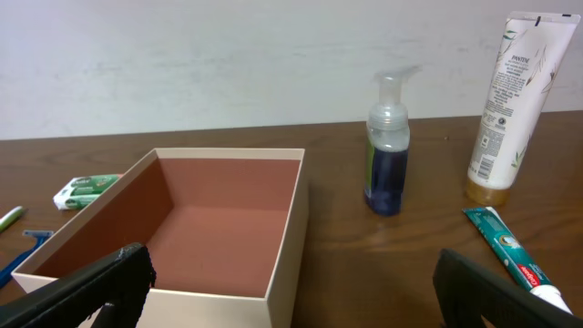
> If the green-and-white Dettol soap packet @ (84, 189) slid sideways at a constant speed, which way, right or left, would get it out of the photo later?
right
> From the camera's point of view, which way should the gripper move to get away from the teal toothpaste tube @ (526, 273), left or right?
left
> Treating the image as a 2D array with row 0 at the bottom, is the green-and-white Dettol soap packet @ (84, 189) in a lower-numbered row than the teal toothpaste tube?
no
> Suppose the image is cut in two down the middle and only the right piece is saved. Is the teal toothpaste tube in the saved piece?
yes
> Suppose a laser rangefinder on the camera measures both. Which reflection returns later, the teal toothpaste tube or the green-and-white Dettol soap packet @ (84, 189)?
the green-and-white Dettol soap packet
> Scrolling through this picture from its upper end, which of the green-and-white Dettol soap packet @ (84, 189) or the teal toothpaste tube do you come across first?
the green-and-white Dettol soap packet
